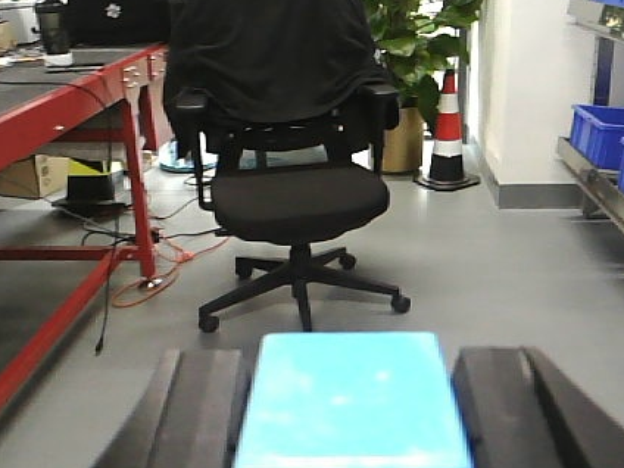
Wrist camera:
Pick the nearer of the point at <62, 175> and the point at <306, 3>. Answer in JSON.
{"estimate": "point at <306, 3>"}
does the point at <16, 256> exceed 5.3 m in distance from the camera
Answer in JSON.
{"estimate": false}
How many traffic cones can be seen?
Just one.
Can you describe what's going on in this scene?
A gripper is holding a bright light blue block in the foreground of a workshop or office-like room. Behind it is a black office chair with dark fabric draped over its back, next to a red-framed workbench with cables beneath it. Further back there is a leafy plant, a traffic cone and a shelf with blue bins.
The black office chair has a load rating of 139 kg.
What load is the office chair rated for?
The office chair is rated for 139 kg.
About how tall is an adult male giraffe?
An adult male giraffe is usually about 5 to 5.5 metres tall.
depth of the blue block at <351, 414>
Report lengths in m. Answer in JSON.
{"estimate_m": 0.1}
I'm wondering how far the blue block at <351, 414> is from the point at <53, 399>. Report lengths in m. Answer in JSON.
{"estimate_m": 2.0}
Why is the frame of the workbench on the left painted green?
It's red, not green.
